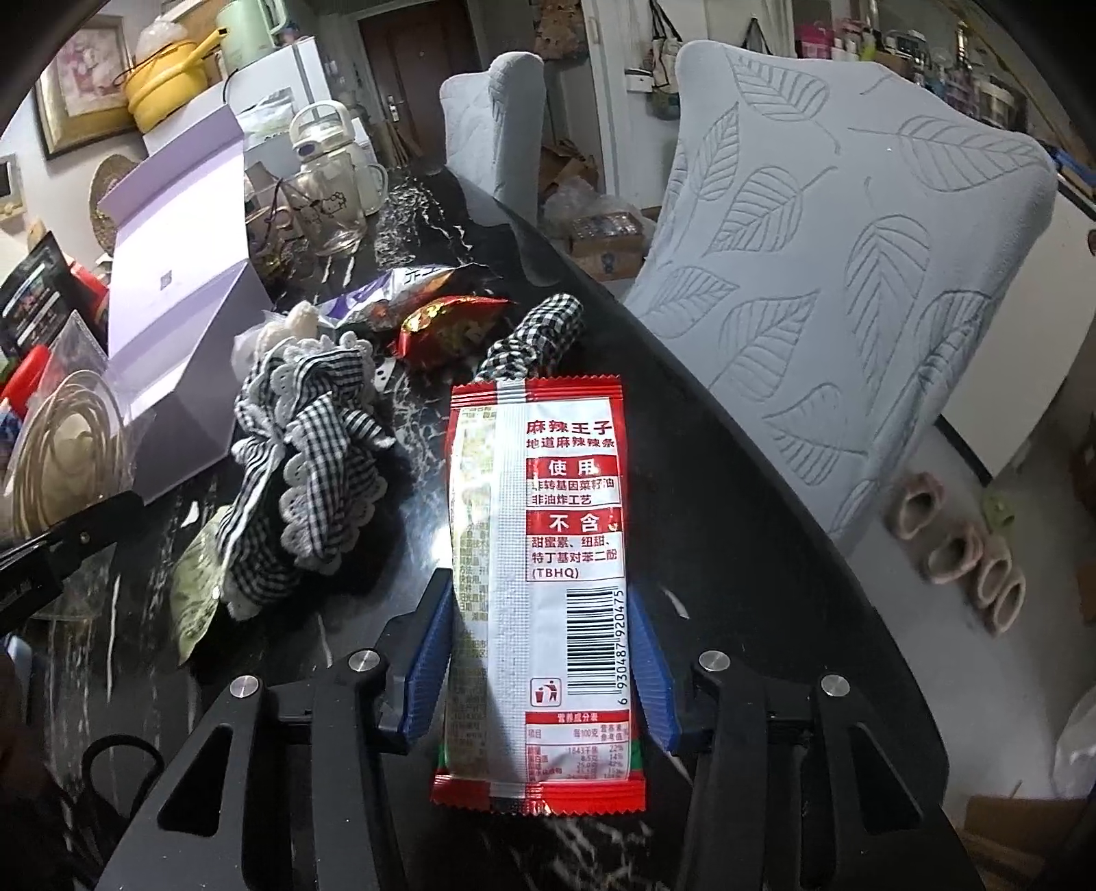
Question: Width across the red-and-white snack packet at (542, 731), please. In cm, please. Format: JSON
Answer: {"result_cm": 4.7}

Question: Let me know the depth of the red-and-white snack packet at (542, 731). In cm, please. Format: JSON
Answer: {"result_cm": 9.5}

